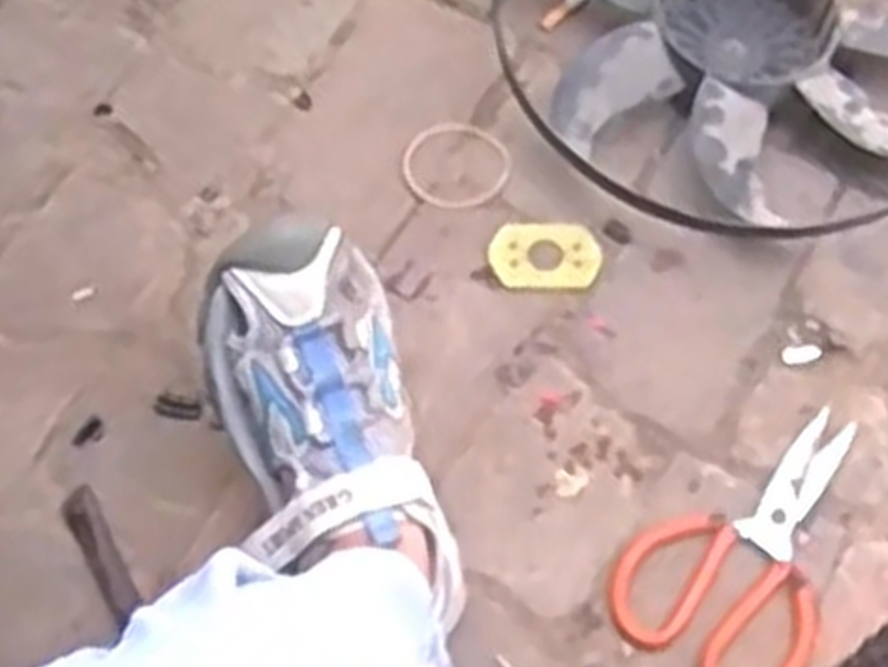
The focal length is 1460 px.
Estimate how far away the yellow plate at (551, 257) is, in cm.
97.1
